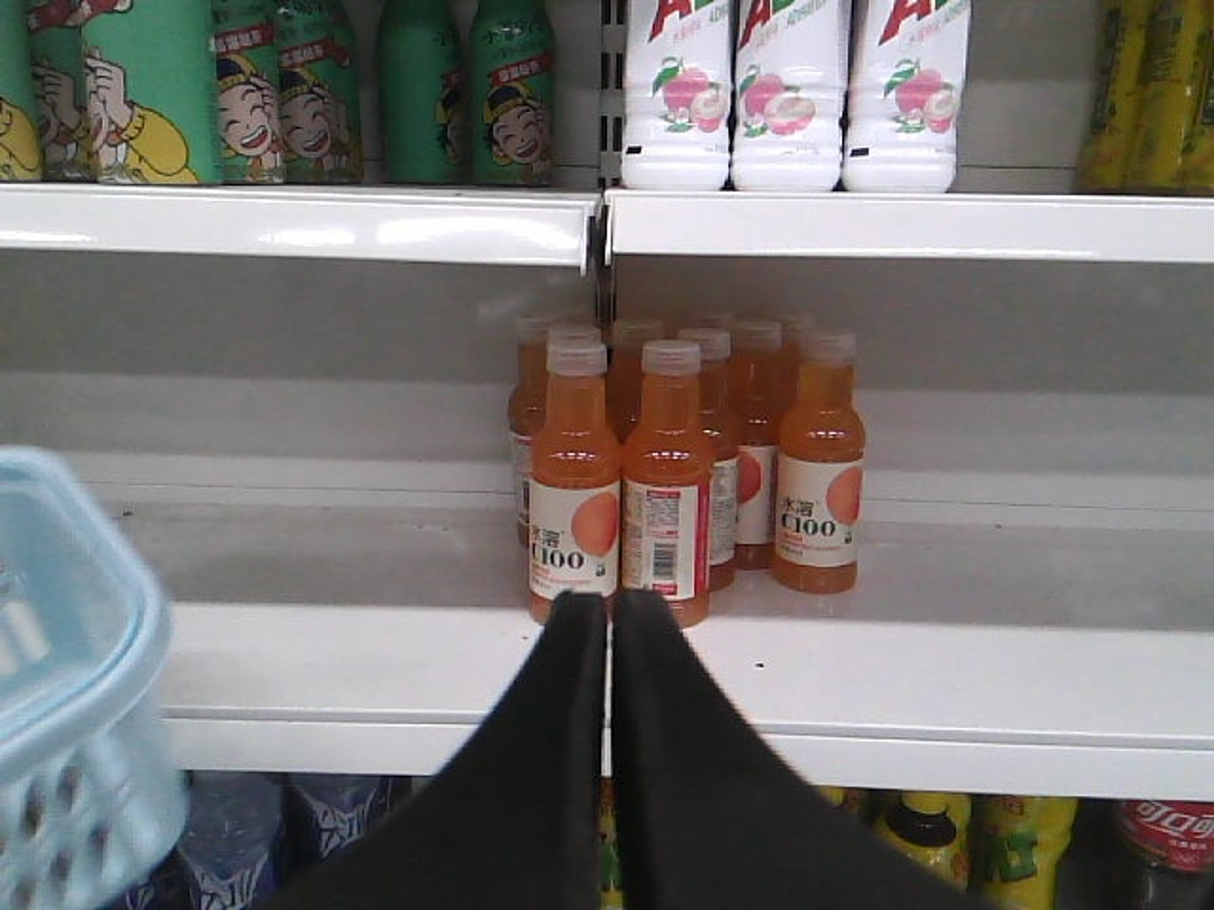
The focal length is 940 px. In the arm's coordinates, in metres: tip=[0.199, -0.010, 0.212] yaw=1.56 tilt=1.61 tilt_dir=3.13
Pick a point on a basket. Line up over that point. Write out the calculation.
Basket: at (90, 785)
Where the gripper would land: below the image
Gap right in the image ~ -0.159 m
Gap up in the image ~ 0.152 m
Image right, in the arm's axes = (cos(yaw), sin(yaw)) = (cos(1.56), sin(1.56)) = (0.011, 1.000)
Image up, in the arm's axes = (-sin(yaw), cos(yaw)) = (-1.000, 0.011)
Move = gap right * image right + gap up * image up = -0.159 * (0.011, 1.000) + 0.152 * (-1.000, 0.011) = (-0.154, -0.157) m
New position = tip + move = (0.199, -0.010) + (-0.154, -0.157) = (0.045, -0.167) m
Length of the move = sqrt((-0.154)**2 + (-0.157)**2) = 0.220 m
Lined up before moving (within 0.02 m)? 0.220 >= 0.02, so no
